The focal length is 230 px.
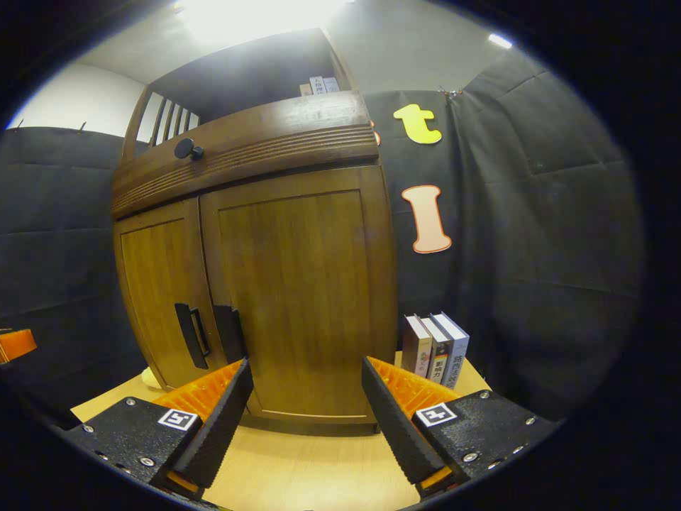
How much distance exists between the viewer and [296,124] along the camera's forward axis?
272 millimetres

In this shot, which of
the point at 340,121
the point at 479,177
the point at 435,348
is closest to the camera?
the point at 340,121

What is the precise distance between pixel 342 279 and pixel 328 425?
0.397 metres

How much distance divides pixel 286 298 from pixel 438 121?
1109mm

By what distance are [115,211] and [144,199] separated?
122 mm

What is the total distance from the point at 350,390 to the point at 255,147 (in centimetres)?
45.7

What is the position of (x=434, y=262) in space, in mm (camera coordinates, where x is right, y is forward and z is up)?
(412, 927, -31)

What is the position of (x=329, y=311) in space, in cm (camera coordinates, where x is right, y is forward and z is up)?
(-1.3, 29.9, -8.7)

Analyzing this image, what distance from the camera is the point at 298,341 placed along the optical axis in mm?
309

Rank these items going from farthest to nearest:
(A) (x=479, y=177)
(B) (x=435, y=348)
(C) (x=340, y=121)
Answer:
1. (A) (x=479, y=177)
2. (B) (x=435, y=348)
3. (C) (x=340, y=121)

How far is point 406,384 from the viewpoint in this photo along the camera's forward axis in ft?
0.351

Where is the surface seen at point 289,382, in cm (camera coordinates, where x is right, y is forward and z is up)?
(-7.7, 32.0, -24.4)

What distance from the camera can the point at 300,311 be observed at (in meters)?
0.303

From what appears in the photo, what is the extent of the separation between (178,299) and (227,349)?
0.138 metres

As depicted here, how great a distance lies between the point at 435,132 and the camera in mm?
844

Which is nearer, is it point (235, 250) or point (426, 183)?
point (235, 250)

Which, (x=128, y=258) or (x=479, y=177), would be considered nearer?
(x=128, y=258)

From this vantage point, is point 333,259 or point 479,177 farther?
point 479,177

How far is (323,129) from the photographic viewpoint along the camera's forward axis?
26.9 centimetres

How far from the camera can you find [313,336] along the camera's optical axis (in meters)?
0.306

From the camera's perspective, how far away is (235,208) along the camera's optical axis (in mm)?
293

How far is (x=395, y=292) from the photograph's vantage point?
286 mm

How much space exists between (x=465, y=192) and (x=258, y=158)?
34.50 inches
